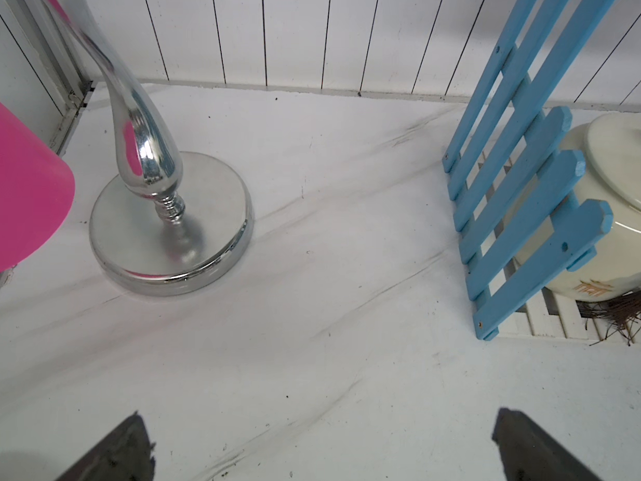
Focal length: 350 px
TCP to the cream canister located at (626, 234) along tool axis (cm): 14.1
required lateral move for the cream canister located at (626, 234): right
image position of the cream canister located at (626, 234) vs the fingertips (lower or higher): higher
